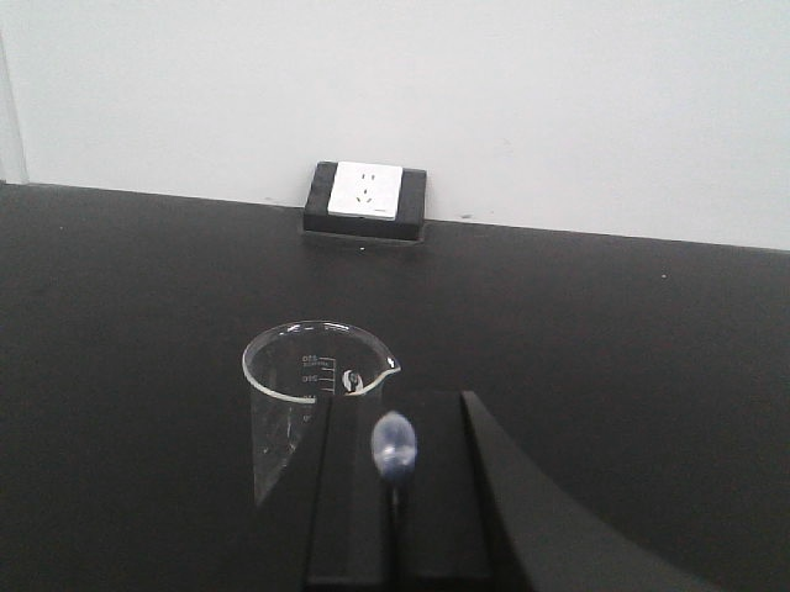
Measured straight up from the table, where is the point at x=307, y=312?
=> approximately 0 mm
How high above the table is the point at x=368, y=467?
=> approximately 206 mm
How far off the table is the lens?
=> approximately 271 mm
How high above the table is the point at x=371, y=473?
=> approximately 206 mm
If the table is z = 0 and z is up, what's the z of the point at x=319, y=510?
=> approximately 207 mm
